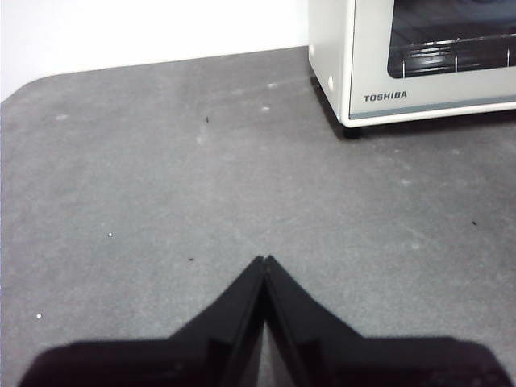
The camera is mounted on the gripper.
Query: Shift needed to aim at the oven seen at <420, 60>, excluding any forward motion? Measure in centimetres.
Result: 14.0 cm to the right, then 6.8 cm up.
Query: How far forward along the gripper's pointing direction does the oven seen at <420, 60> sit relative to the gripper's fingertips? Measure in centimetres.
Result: 24.9 cm.
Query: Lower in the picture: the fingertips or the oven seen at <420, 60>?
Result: The fingertips.
